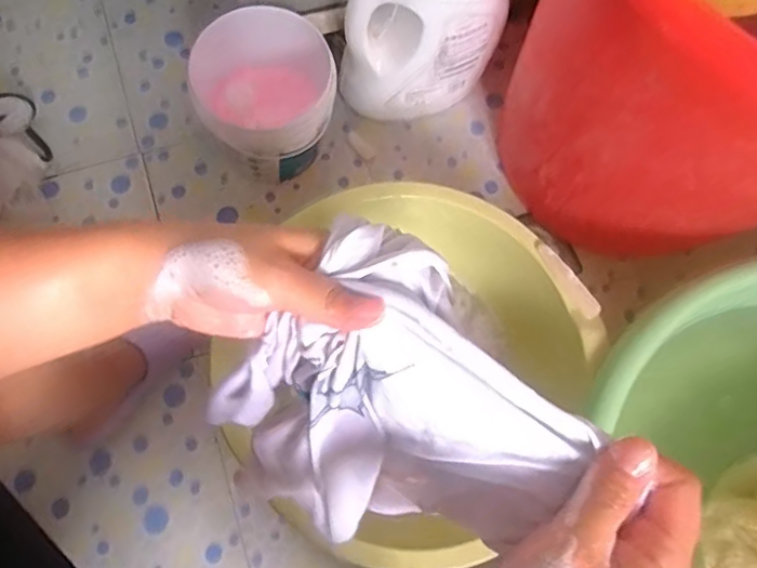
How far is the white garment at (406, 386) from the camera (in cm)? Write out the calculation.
Opposite edges: (272, 313), (546, 522)
Actual size ≈ 20.7 cm
Size in pixels = √((546 − 272)² + (522 − 313)²) = 345 px
Focal length ≈ 600 px
Distance from the camera = focal length × actual size / size in pixels = 600 × 20.7 / 345 = 36.0 cm
